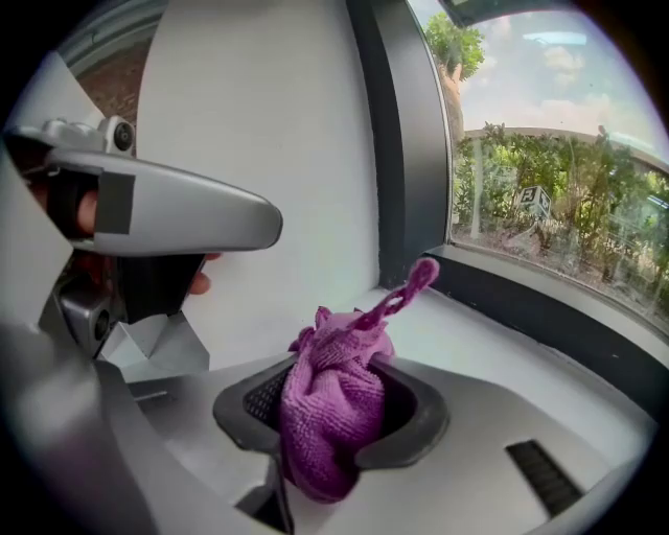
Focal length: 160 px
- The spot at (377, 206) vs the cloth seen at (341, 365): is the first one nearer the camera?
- No
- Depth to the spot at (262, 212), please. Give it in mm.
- Approximately 73 mm
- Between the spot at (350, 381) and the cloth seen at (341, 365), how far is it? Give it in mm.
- Approximately 11 mm
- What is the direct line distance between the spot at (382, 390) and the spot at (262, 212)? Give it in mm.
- Approximately 109 mm
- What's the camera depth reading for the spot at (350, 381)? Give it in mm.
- Approximately 70 mm
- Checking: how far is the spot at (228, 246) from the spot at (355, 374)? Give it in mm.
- Approximately 90 mm
